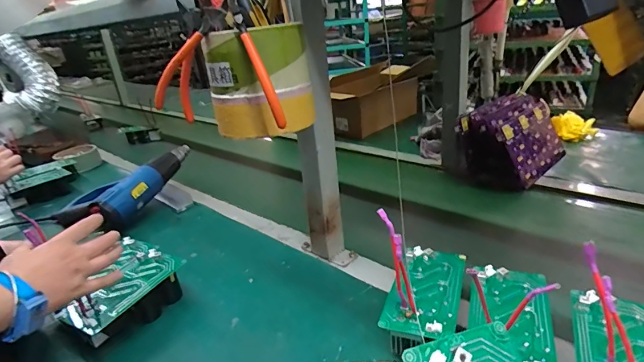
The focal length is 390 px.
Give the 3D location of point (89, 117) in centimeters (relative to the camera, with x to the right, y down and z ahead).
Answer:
(-94.2, -25.7, 159.0)

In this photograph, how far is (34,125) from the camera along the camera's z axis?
1.36m

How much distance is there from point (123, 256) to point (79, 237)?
154 millimetres

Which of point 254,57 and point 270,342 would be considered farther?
point 270,342

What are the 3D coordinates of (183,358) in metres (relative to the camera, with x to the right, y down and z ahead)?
(-0.174, 0.224, 0.494)

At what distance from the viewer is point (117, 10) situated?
3.043ft

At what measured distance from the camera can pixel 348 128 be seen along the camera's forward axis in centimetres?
124.0

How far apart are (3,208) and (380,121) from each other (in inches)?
40.42

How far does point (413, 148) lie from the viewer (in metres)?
1.17

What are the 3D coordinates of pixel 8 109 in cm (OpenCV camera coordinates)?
(-97.6, -22.3, 122.5)

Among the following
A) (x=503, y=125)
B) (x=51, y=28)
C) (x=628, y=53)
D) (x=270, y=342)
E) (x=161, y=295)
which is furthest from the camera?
(x=51, y=28)

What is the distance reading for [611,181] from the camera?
81.7 centimetres

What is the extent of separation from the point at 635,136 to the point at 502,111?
0.43 metres

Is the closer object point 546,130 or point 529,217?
point 529,217

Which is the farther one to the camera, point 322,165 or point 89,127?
point 89,127

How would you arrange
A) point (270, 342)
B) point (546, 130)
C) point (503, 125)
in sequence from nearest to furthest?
point (270, 342)
point (503, 125)
point (546, 130)

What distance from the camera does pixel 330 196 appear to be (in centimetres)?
61.2

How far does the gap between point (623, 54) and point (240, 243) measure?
59.2 cm

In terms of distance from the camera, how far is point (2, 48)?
1.18 metres

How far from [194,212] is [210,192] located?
0.13 metres

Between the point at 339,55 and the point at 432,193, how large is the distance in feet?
6.78

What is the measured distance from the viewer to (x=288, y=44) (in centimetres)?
45.6

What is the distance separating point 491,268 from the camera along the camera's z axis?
1.595 ft
